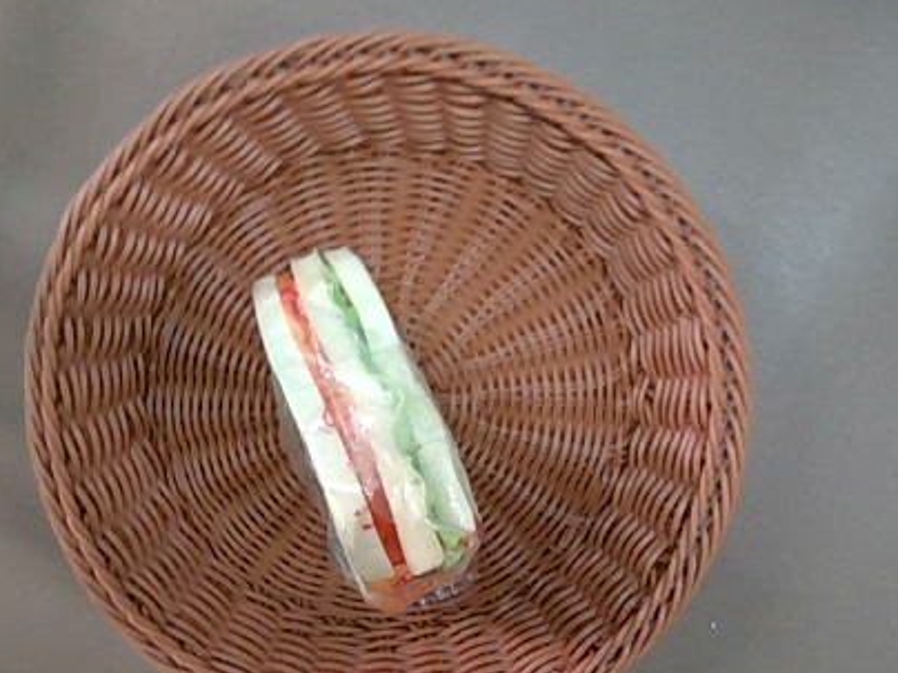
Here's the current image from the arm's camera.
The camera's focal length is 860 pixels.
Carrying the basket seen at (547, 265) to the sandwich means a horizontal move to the left in the frame.
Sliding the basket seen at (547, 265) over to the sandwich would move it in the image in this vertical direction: down.
